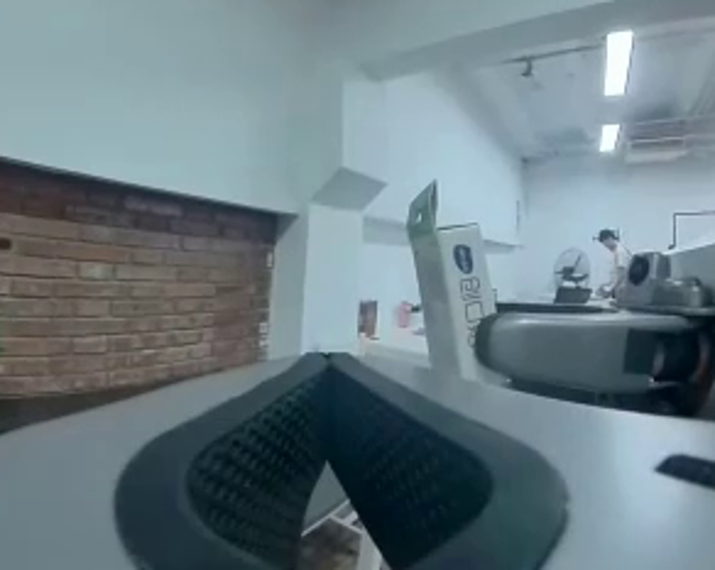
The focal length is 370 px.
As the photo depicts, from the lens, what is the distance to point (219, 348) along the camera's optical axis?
149.0 centimetres

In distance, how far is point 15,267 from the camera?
2.685ft

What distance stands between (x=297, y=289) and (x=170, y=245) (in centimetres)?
57.7

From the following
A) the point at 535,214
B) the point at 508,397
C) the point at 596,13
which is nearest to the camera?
the point at 508,397

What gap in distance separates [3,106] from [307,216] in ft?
3.869

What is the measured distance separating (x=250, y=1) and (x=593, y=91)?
13.638 ft

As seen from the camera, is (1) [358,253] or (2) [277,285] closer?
(2) [277,285]

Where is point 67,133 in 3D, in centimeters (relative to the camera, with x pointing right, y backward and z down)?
(-78.6, -76.0, -36.1)

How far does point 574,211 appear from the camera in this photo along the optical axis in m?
5.672

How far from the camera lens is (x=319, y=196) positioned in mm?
1567

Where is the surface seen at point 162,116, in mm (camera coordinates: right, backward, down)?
(-625, -988, -511)

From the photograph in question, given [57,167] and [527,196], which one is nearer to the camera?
[57,167]

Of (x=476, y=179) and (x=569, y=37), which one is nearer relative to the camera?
(x=569, y=37)

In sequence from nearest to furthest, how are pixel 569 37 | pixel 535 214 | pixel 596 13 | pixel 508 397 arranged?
pixel 508 397
pixel 596 13
pixel 569 37
pixel 535 214

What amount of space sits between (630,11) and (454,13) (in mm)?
706

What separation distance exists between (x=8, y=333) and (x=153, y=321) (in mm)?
477

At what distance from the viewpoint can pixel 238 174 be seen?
128.8 cm

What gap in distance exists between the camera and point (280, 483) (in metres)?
0.097

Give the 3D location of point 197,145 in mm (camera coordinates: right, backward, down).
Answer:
(-550, -1117, -455)

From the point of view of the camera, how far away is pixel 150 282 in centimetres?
119.7

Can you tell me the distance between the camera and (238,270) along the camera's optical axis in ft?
5.004

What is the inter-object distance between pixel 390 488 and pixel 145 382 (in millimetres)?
1393

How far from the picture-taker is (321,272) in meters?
1.670
